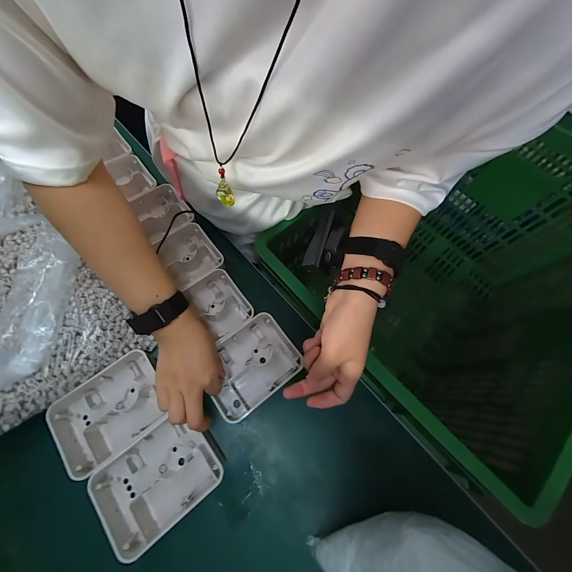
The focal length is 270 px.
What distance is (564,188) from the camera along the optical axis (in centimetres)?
61.4

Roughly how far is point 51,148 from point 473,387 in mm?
741

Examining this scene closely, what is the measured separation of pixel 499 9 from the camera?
0.121 m

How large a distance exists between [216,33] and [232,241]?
355mm

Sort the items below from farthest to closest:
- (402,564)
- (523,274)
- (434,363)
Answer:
(434,363) → (523,274) → (402,564)

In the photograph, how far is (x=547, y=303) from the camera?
559 millimetres

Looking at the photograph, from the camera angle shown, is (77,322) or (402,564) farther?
(77,322)

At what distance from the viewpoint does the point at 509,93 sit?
15.8 centimetres

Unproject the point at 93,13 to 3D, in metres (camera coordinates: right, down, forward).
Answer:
(-0.107, -0.151, 0.139)

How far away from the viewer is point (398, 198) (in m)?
0.294

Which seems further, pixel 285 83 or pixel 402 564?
pixel 402 564

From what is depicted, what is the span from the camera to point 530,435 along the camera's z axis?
0.388 m

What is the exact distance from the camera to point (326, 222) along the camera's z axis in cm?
30.8

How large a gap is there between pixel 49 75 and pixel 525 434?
2.131 feet

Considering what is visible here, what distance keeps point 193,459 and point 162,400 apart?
10.2 centimetres

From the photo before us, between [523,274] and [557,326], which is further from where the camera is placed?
[523,274]

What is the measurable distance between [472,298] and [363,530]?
32.16 inches

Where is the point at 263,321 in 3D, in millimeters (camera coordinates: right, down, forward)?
(-36, 53, 421)

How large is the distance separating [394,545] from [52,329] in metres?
0.420

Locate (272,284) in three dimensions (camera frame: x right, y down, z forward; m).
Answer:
(-0.025, -0.004, 0.479)

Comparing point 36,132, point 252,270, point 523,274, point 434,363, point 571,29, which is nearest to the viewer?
point 571,29

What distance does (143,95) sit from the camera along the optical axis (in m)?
0.186

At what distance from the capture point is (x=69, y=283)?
337mm
